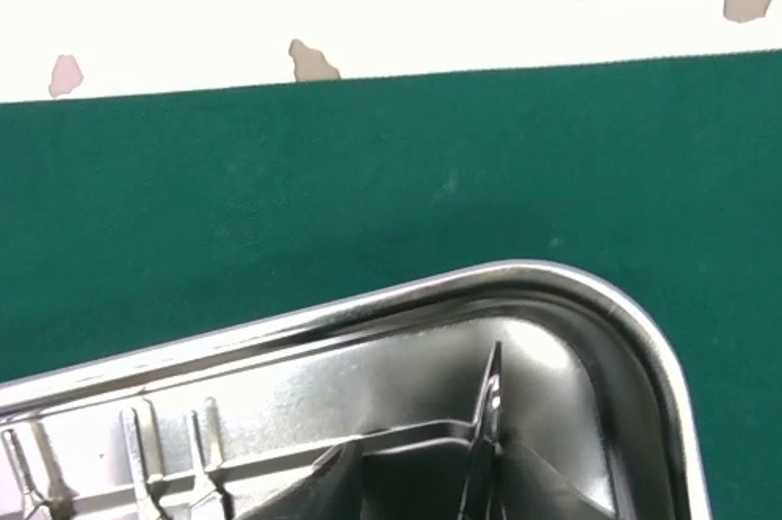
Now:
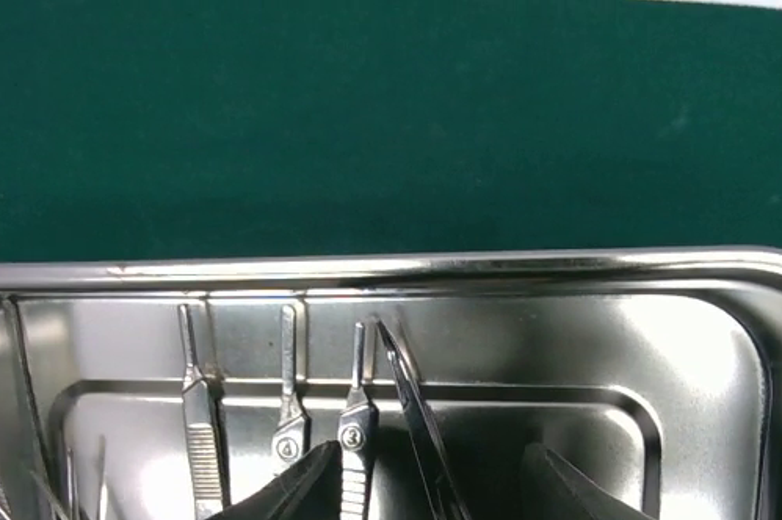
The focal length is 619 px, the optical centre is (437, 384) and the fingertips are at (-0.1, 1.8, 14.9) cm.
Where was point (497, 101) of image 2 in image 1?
[274, 193]
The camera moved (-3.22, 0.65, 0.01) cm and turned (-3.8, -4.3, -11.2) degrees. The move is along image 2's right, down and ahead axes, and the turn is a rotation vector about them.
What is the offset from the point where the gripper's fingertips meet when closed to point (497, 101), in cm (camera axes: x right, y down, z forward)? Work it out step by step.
In image 1: (274, 193)
Lens distortion: small
Without the rotation = (274, 193) rotated by (3.8, 4.3, 11.2) degrees = (363, 126)
Shift in x = 363 − 497 = -134 px
Pixels from centre = 363 − 437 = -74 px
Depth = (focal length × move right − pixels from centre × move ahead) / shift = (619 × (-3.22) − (-74) × 0.01) / (-134) = (-1993.18 − (-0.74)) / (-134) = -1992.44 / (-134) = 14.9 cm
Right of the camera = (x − centre x) × depth / focal length = (497 − 437) × 14.9 / 619 = 1.4 cm
Down from the camera = (y − centre y) × depth / focal length = (101 − 384) × 14.9 / 619 = -6.8 cm
From the fingertips = (right, down, depth) − fingertips = (1.4, -6.8, 14.9) − (-0.1, 1.8, 14.9) = (1.5, -8.6, 0.0) cm
Between the fingers? no
